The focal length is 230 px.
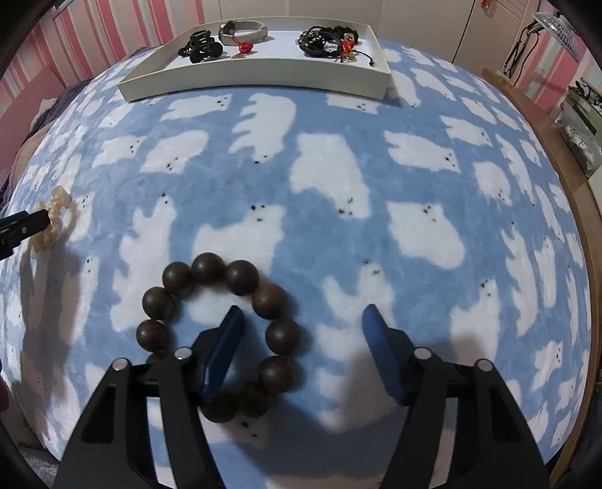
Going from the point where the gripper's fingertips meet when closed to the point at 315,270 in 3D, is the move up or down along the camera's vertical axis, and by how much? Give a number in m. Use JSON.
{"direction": "up", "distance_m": 0.023}

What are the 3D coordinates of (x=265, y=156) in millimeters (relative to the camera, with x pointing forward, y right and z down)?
(158, -27, -66)

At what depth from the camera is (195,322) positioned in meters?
0.116

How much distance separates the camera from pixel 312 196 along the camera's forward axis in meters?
0.146

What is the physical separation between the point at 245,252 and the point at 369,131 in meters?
0.142

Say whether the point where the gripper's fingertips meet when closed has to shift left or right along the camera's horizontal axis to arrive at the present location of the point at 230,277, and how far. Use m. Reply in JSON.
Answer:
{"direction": "left", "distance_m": 0.037}

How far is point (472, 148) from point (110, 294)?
1.129 feet

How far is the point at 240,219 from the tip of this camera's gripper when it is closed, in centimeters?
6.7

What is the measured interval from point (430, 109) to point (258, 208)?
223 mm

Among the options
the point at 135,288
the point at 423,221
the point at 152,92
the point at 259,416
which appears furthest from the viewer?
the point at 152,92

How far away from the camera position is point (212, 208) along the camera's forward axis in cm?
14.2

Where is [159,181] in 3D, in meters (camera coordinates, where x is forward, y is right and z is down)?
(0.149, -0.110, -0.051)

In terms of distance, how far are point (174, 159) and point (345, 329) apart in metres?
0.175

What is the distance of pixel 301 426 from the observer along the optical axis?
0.097 metres

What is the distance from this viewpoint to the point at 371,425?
96 mm

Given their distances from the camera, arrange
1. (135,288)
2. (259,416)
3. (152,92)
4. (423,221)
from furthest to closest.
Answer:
(152,92) → (423,221) → (135,288) → (259,416)

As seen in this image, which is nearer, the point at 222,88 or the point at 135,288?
the point at 135,288

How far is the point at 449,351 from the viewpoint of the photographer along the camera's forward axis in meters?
0.112

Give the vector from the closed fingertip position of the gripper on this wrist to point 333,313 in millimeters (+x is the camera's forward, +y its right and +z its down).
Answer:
(-9, 16, 0)

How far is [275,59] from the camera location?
6.46 inches

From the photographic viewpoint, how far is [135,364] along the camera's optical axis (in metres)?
0.102

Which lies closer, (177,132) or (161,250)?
(161,250)

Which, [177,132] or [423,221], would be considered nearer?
[423,221]

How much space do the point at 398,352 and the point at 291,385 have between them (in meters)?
0.061

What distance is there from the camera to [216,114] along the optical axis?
0.178 meters

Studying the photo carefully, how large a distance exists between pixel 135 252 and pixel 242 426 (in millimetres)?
129

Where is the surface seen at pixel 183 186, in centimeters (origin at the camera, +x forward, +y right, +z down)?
(14.8, -8.5, -4.4)
